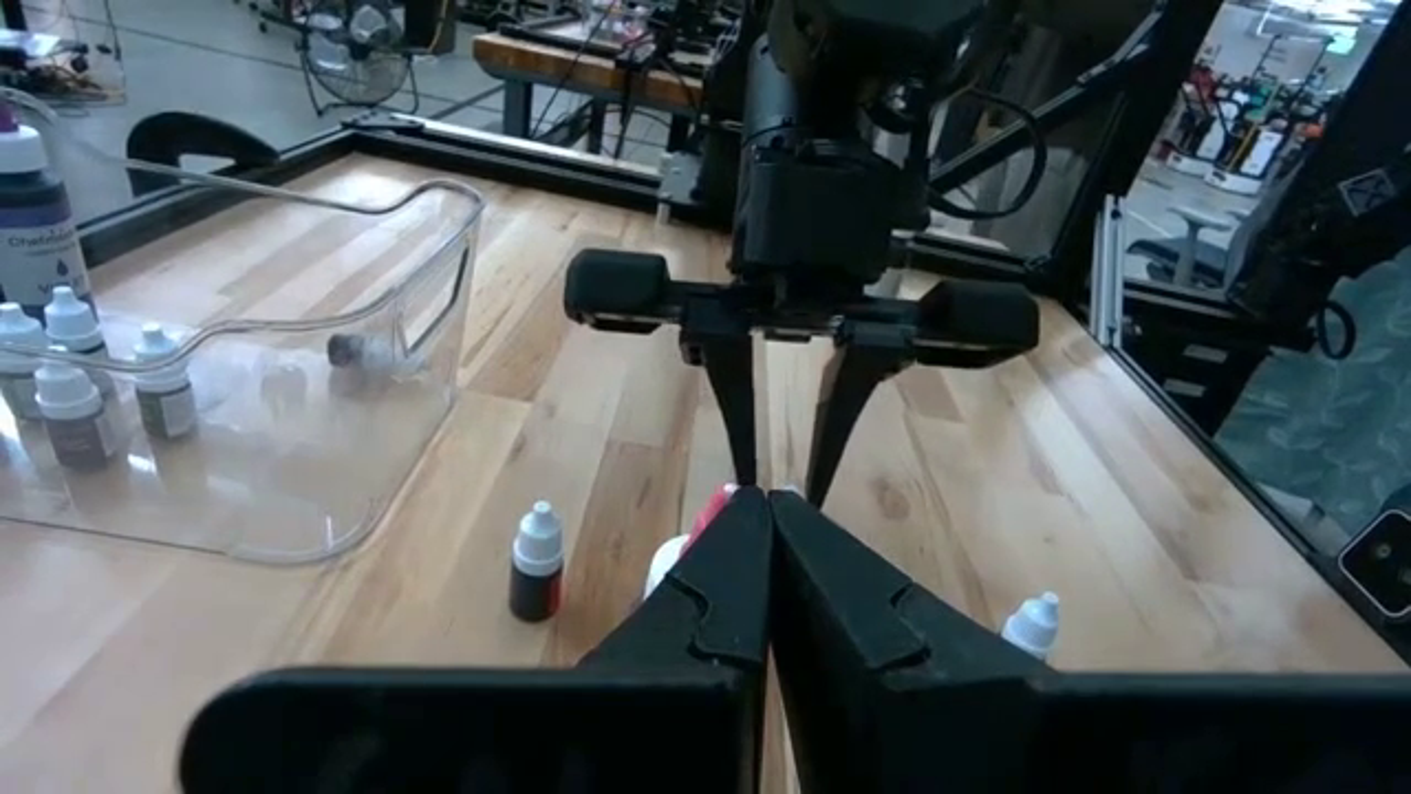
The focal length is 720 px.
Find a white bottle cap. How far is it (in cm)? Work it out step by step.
Location: (541, 528)
Endpoints: (537, 501), (537, 574)
Apparent span = 574 - 501 = 73 px
Actual span ~ 2.7 cm
Distance = focal length * actual span / apparent span = 720 * 2.7 / 73 = 26.6 cm
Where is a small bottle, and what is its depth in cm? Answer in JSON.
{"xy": [536, 572], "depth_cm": 25.8}
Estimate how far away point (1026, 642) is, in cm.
26.9
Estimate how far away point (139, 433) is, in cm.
27.7
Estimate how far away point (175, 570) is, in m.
0.254
